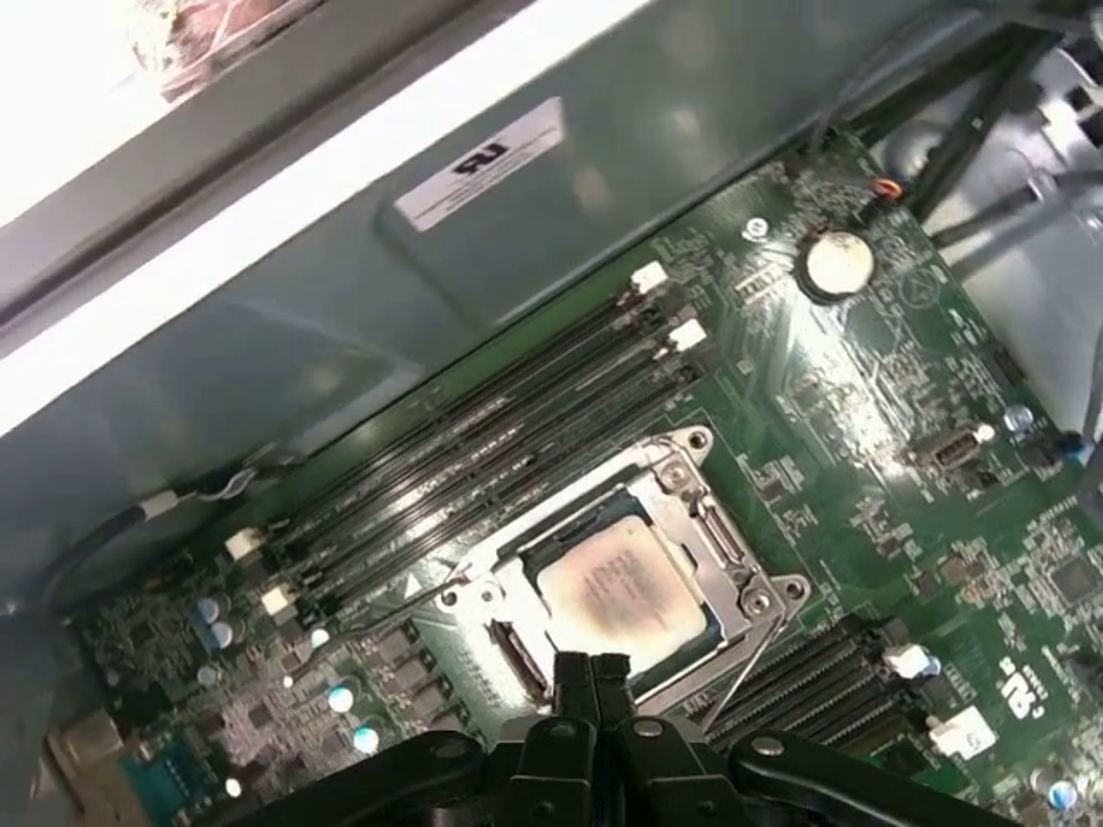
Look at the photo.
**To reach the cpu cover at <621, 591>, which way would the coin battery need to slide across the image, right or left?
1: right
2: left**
2: left

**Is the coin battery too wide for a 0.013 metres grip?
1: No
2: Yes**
2: Yes

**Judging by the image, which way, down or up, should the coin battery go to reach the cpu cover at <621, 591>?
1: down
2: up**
1: down

